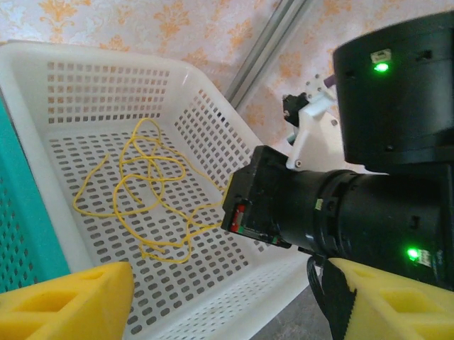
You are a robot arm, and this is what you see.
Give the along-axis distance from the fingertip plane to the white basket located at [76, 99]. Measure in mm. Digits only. 285
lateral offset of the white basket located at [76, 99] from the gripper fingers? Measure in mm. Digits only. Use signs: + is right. -193
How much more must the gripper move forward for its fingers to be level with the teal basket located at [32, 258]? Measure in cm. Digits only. 6.7
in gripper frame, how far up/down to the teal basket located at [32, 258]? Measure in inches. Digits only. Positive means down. 2.3
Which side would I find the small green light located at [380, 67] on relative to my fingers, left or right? right
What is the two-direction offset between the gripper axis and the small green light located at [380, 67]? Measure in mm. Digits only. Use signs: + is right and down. 64, -60
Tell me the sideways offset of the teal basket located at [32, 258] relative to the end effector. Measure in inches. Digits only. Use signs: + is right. -5.0
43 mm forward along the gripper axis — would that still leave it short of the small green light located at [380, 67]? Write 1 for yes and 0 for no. 1
